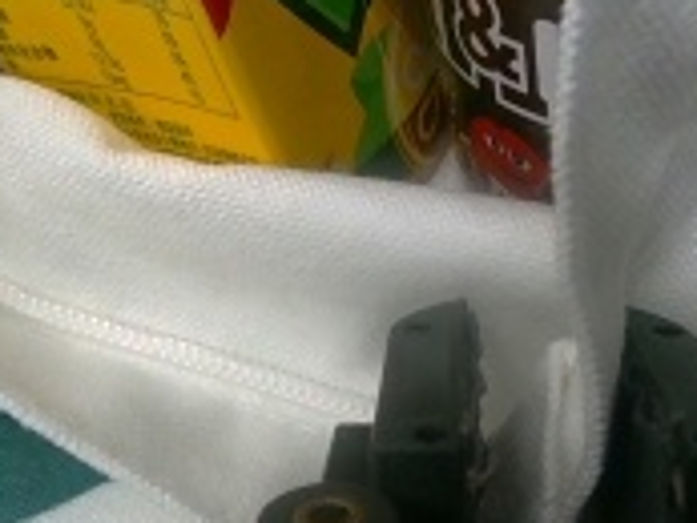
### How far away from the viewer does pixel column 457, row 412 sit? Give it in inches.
3.1 in

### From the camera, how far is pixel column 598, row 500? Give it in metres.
0.092 m

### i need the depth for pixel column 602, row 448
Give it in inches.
3.2 in

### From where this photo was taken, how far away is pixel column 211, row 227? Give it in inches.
4.0 in

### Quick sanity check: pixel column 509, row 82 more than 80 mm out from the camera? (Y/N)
Y

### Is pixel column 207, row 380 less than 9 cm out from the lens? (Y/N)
N

